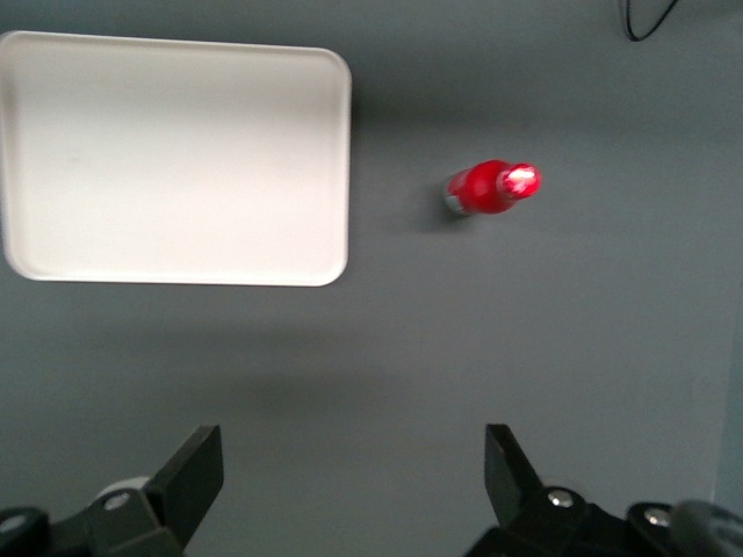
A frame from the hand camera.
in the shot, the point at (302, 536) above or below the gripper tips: Below
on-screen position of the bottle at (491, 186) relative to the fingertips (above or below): Above
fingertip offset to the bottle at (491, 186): Right by 11 centimetres / up by 10 centimetres / forward by 25 centimetres
